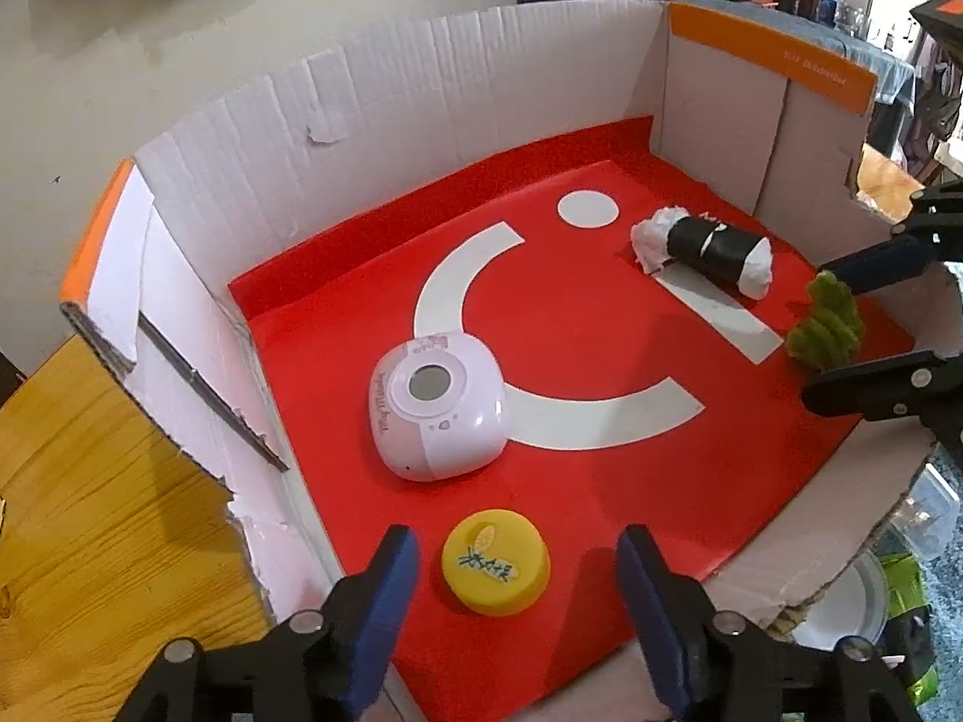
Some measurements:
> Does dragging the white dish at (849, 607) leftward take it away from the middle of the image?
no
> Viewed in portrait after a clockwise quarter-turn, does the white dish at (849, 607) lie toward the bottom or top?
bottom
